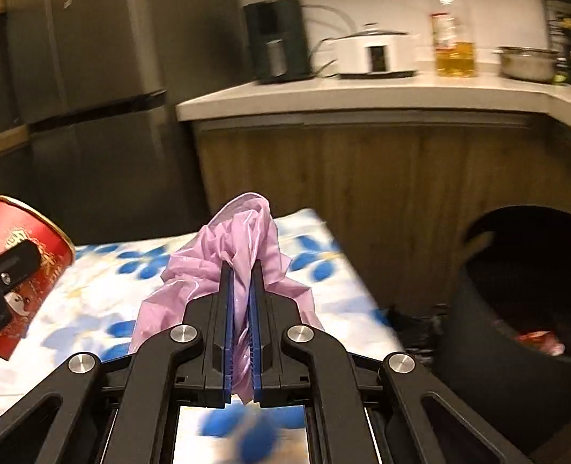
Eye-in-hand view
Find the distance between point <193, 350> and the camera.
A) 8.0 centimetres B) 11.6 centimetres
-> A
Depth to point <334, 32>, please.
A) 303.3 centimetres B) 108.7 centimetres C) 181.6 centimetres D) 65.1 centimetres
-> B
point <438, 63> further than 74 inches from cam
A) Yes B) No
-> B
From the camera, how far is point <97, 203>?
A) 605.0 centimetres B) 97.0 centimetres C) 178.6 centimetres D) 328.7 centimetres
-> B
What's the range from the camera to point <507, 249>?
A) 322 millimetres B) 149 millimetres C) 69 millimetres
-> A
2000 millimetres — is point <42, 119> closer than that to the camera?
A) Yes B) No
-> A
